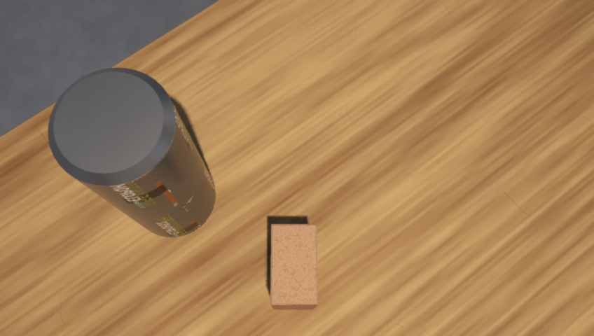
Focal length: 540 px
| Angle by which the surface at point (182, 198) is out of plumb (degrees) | 0 |
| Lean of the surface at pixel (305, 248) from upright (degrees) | 90 |
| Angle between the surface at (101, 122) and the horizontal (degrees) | 0 |
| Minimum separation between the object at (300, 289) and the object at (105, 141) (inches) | 1.8 |
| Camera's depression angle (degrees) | 73 |
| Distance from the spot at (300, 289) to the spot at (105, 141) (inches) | 4.6 |
